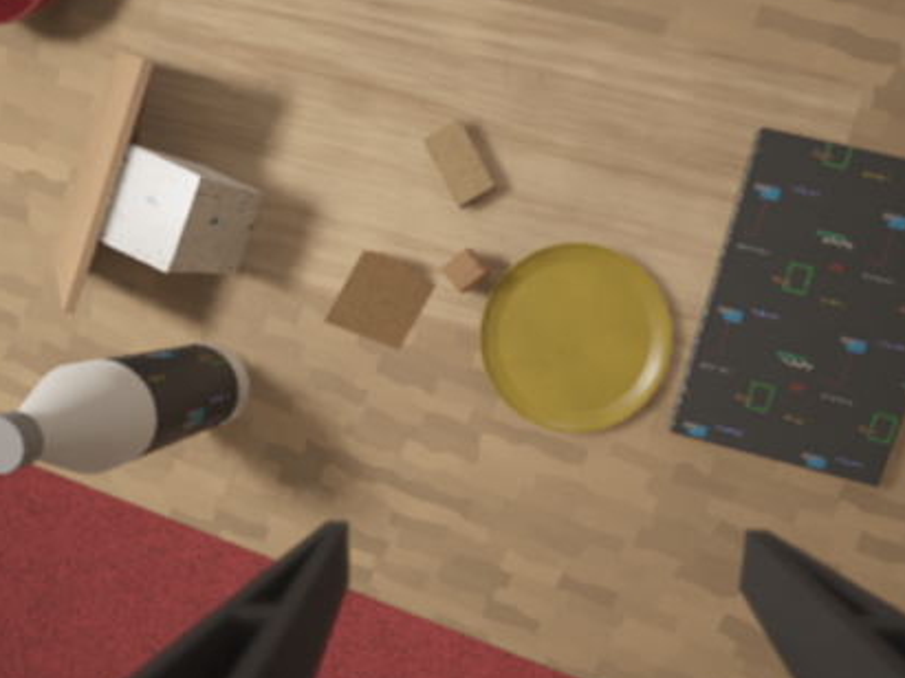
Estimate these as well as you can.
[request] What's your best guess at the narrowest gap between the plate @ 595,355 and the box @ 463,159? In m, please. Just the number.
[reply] 0.052
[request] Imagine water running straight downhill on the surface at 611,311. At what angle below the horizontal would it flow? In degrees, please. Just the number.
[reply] 0
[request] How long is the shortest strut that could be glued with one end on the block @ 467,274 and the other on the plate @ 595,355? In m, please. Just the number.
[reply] 0.008
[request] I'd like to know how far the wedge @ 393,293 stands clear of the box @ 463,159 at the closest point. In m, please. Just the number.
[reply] 0.057
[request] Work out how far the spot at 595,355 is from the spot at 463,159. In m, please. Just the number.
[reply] 0.166
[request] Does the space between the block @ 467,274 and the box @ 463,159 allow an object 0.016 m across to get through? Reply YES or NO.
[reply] YES
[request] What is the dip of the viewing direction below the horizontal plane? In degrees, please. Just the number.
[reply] 77
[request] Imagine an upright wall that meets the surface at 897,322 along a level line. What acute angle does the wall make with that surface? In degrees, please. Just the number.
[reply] 90
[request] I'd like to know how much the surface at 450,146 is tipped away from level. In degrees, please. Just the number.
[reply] 0
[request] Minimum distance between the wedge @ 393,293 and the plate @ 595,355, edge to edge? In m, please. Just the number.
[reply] 0.041
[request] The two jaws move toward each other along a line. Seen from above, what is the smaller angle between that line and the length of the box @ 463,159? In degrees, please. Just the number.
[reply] 60
